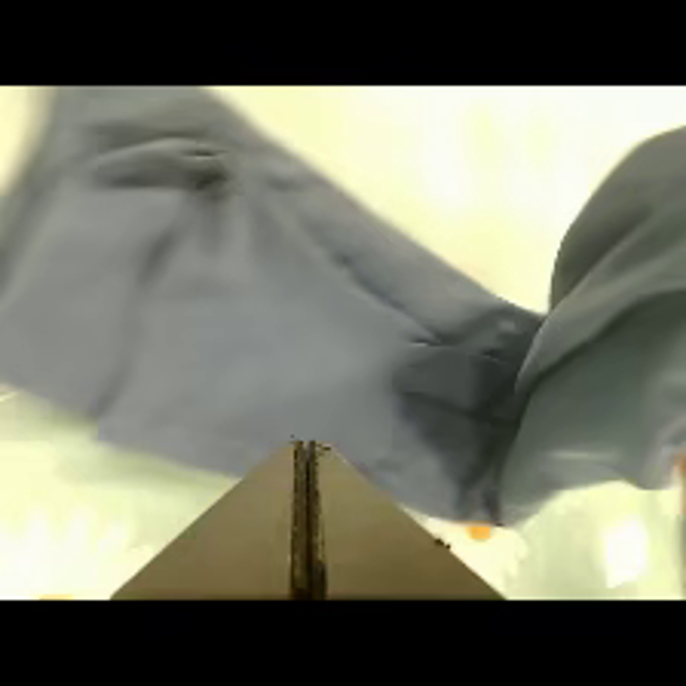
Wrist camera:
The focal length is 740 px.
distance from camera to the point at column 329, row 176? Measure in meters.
0.429 m
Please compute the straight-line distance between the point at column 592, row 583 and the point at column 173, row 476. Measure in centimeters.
39.8 cm
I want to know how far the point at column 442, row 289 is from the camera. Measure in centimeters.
48.9 cm
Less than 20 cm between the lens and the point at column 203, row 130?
no
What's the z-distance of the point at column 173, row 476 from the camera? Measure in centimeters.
36.7 cm
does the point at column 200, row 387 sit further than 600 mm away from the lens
no
